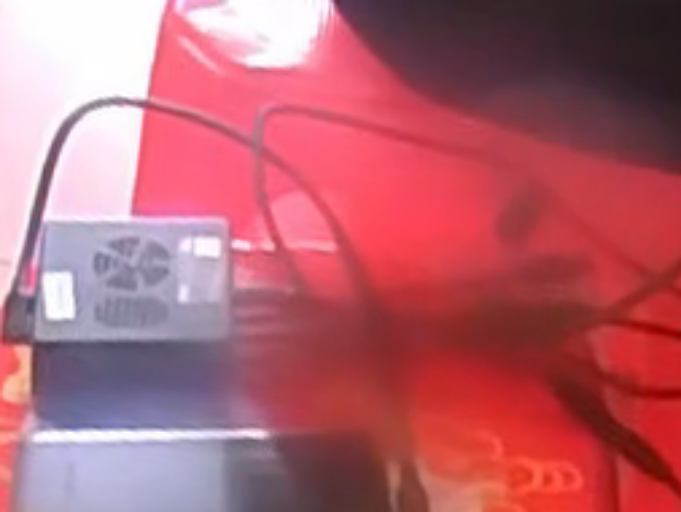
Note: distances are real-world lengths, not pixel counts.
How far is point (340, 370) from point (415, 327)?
1.56 inches

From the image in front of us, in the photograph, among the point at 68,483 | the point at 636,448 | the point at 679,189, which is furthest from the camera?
the point at 679,189

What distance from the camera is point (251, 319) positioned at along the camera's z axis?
0.79 m

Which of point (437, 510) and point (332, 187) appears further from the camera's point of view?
point (332, 187)

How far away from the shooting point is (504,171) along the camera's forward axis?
0.96 meters

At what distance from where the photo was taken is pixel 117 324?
29.24 inches

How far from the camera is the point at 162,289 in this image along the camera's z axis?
75.6cm

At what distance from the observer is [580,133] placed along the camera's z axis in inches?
38.06

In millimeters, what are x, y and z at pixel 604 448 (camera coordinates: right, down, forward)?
(104, 76, 766)

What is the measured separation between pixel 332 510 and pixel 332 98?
1.078ft

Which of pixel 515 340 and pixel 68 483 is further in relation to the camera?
pixel 515 340

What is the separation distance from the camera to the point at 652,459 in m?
0.77

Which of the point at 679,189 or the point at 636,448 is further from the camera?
the point at 679,189

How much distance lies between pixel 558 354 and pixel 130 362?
0.590 feet

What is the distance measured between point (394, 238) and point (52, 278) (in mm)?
275

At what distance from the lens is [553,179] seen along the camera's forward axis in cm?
95.4

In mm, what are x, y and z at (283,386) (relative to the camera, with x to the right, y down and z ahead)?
(-22, 52, 769)

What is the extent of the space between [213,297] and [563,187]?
0.856ft

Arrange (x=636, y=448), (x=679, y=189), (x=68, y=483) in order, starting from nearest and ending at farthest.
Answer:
(x=68, y=483), (x=636, y=448), (x=679, y=189)

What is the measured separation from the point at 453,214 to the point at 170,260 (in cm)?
23.9

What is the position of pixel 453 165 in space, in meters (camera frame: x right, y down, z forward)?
(0.056, -0.045, 0.958)

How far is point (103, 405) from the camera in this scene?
28.83 inches

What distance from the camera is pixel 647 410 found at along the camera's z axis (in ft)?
2.54
